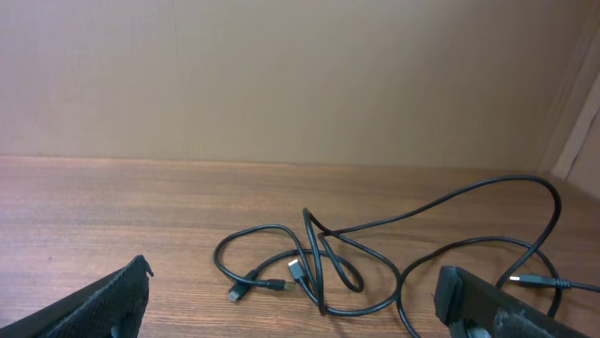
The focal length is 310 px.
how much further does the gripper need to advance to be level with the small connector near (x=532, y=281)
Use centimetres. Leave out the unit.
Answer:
18.7
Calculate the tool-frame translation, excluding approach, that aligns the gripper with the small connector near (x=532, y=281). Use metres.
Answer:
0.265 to the right and 0.186 down
